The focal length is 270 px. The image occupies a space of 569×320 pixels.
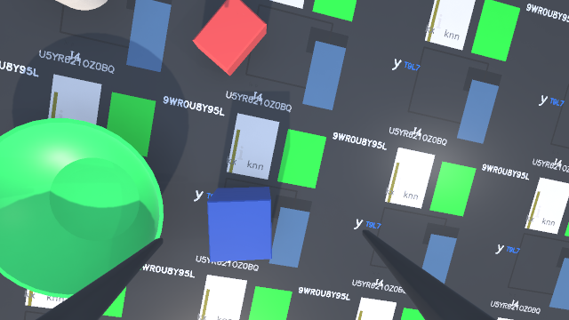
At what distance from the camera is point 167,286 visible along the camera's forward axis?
9.81 inches

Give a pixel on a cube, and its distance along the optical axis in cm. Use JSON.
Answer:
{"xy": [240, 224], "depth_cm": 20.1}

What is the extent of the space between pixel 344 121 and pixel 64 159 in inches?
9.42

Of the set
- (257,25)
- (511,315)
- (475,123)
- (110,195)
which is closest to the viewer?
(257,25)

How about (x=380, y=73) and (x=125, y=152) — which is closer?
(x=125, y=152)

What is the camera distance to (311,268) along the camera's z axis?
0.259 meters

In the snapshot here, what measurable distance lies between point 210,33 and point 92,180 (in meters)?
0.157

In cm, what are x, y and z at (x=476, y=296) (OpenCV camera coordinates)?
(19.7, 14.0, 27.8)

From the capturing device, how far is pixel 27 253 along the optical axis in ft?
0.699

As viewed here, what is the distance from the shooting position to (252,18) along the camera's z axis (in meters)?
0.208

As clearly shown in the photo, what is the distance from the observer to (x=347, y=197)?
0.834ft

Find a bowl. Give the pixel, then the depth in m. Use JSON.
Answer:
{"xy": [72, 204], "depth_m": 0.230}

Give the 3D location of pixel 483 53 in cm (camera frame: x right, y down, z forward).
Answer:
(18.3, -9.8, 25.0)

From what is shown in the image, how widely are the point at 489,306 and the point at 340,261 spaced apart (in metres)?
0.168

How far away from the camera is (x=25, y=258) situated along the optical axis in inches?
8.31

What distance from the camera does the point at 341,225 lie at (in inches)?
10.11

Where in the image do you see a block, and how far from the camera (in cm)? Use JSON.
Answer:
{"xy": [230, 35], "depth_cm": 20.8}

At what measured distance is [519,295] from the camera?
282 millimetres

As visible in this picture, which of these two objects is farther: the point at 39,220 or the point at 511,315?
the point at 511,315

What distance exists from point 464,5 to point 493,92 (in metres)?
0.083
